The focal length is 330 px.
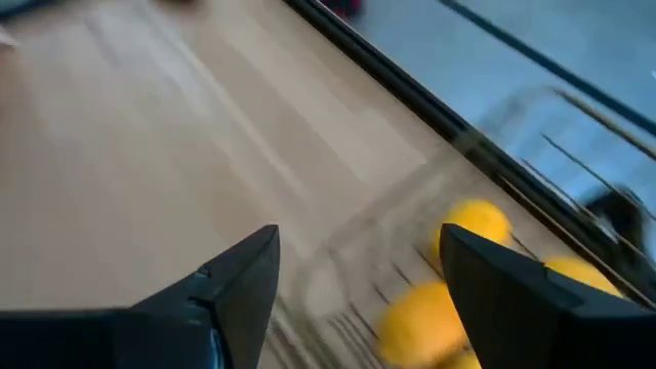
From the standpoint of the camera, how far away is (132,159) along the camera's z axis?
0.356 meters

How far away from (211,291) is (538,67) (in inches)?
72.78

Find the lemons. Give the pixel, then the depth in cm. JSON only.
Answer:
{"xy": [425, 318], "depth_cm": 23.6}

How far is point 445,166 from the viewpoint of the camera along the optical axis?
33.9cm

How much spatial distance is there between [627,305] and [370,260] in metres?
0.247

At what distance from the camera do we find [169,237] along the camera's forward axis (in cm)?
31.5

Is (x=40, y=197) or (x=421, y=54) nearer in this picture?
(x=40, y=197)

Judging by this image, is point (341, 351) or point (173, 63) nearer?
point (341, 351)

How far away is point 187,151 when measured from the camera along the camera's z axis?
358 mm

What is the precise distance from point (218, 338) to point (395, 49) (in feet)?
5.567

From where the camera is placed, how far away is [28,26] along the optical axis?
0.460 m

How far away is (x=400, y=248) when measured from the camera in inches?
11.94

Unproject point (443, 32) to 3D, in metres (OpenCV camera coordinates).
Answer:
(0.578, -0.743, 1.634)

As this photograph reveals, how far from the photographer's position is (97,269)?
304 mm

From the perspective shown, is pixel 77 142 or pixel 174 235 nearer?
pixel 174 235

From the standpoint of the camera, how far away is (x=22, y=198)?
1.114 feet

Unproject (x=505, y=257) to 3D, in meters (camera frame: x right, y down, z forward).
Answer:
(0.042, 0.017, 0.077)

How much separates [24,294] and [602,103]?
188.4cm
